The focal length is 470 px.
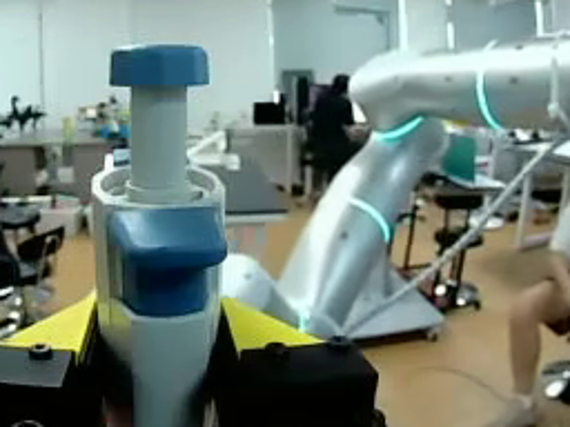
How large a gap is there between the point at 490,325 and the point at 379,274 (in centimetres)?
72.8

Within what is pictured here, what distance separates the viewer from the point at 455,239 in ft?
8.80

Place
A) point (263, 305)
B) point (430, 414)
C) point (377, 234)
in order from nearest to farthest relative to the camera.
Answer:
point (263, 305), point (377, 234), point (430, 414)

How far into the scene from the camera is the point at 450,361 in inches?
83.69

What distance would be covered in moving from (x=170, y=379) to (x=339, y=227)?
0.43m

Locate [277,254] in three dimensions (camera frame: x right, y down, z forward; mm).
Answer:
(-49, 294, 3397)

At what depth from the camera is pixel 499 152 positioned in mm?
3729

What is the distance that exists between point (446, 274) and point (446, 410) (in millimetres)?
1384

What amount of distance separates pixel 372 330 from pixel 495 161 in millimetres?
2269

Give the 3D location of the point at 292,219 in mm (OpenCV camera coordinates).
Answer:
(72, 52, 4266)

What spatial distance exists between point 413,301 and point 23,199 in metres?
3.06

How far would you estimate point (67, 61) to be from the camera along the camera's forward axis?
452.0cm

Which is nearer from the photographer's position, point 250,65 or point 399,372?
point 399,372

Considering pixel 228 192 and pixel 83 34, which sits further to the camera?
pixel 83 34

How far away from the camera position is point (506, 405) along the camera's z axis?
1.63 metres

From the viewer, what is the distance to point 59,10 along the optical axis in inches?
170.21

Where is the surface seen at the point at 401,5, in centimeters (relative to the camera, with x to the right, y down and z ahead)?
(155.1, -242.5, 531.1)

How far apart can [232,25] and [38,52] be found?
2.21 metres

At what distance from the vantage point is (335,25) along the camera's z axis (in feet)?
16.99

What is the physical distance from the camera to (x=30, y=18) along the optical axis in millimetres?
4341

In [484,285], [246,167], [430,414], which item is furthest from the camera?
[484,285]

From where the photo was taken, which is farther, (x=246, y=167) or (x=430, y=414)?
(x=246, y=167)

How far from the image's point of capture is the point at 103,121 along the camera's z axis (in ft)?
12.29
